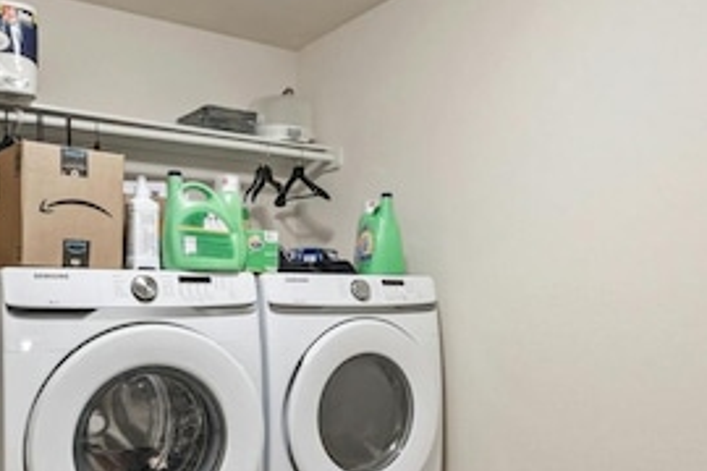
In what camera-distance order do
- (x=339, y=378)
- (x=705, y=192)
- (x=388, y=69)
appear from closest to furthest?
(x=705, y=192) < (x=339, y=378) < (x=388, y=69)

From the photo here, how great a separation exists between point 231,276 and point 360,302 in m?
0.43

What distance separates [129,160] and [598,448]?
1.94m

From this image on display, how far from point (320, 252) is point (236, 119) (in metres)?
0.66

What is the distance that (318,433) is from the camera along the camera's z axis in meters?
1.81

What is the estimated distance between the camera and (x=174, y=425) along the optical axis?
69.3 inches

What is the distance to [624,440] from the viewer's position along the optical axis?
170cm

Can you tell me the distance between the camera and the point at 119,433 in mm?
1693

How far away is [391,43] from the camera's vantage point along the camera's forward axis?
2.58 meters

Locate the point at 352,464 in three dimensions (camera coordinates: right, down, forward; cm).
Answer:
(-1, 73, 197)

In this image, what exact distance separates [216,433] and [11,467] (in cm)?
50

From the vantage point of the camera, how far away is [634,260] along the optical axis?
173cm

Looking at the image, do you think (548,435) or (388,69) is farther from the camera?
(388,69)

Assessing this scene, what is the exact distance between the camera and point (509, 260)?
2.04 metres

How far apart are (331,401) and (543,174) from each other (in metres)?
0.93

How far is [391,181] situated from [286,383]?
1027mm

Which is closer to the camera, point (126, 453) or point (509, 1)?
point (126, 453)

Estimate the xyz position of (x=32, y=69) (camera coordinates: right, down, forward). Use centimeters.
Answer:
(-95, -48, 193)

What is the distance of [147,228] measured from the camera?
1760 millimetres

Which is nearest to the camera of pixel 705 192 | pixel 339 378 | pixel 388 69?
pixel 705 192

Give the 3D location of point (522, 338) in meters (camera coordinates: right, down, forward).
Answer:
(0.51, 0.33, 1.98)

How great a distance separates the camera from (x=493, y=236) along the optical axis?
6.88 feet

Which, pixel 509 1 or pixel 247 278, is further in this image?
pixel 509 1
